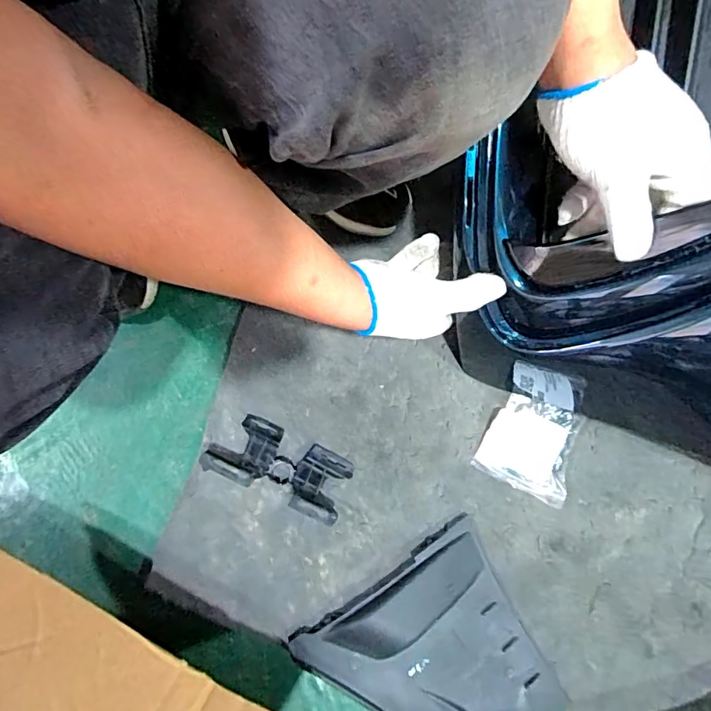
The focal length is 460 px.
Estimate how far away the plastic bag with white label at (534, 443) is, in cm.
54.6
